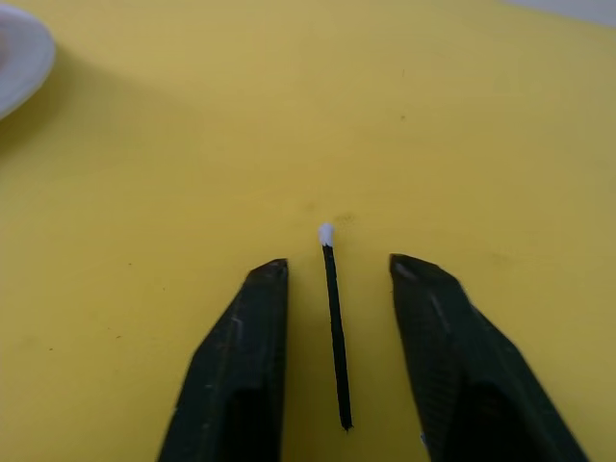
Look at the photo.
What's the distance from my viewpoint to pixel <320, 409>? around 82 millimetres
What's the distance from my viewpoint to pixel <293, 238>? around 112 millimetres
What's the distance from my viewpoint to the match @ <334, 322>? around 96 millimetres
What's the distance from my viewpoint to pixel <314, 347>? around 91 millimetres
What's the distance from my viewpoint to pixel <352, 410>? around 82 millimetres
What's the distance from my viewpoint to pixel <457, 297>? around 73 millimetres
